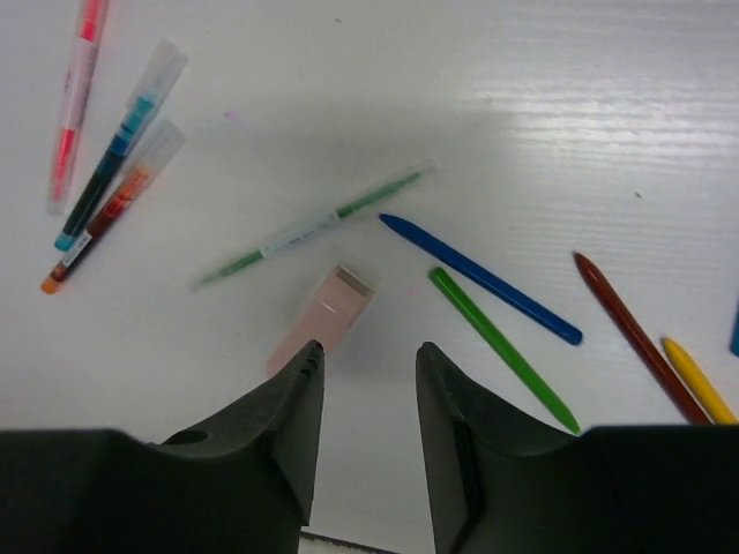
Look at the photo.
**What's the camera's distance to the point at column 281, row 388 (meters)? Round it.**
0.10

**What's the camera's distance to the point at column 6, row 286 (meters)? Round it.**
0.29

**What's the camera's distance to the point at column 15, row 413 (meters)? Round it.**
0.33

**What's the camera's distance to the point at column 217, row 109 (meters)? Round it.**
0.23

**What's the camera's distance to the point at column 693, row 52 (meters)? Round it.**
0.18

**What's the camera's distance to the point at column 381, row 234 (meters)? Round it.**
0.23

